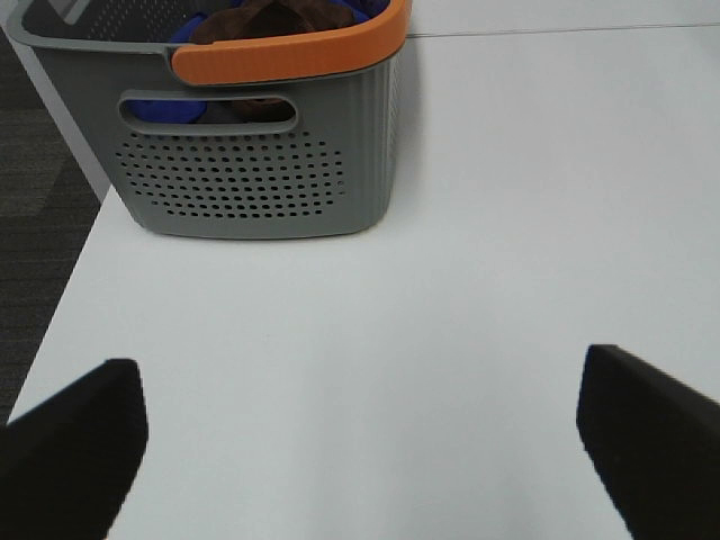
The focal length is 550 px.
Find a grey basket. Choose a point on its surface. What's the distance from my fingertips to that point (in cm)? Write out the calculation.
Where the fingertips would meet: at (357, 391), depth ≈ 12.1 cm
Grey basket: at (311, 174), depth ≈ 42.5 cm
Forward = object depth - fingertip depth = 42.5 - 12.1 = 30.4 cm
Right of the fingertips ≈ -3.6 cm
Down from the fingertips ≈ -8.6 cm
Total distance = √(forward² + right² + down²) = √(30.4² + (-3.6)² + (-8.6)²) = 31.8 cm
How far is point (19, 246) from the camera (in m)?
1.424
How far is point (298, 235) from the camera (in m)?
0.476
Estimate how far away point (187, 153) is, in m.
0.400
